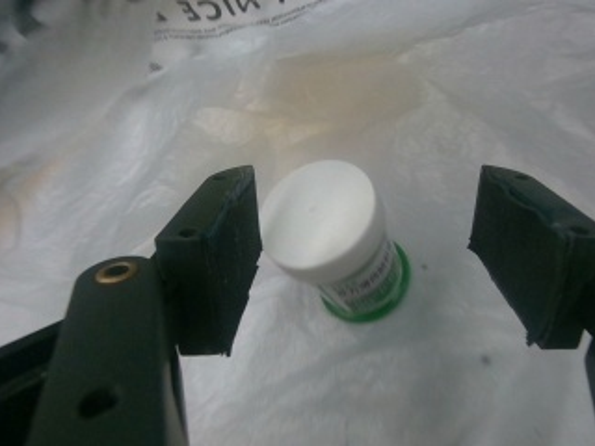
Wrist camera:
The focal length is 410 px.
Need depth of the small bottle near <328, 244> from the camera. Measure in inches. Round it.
5 inches

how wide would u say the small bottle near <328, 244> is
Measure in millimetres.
34 millimetres

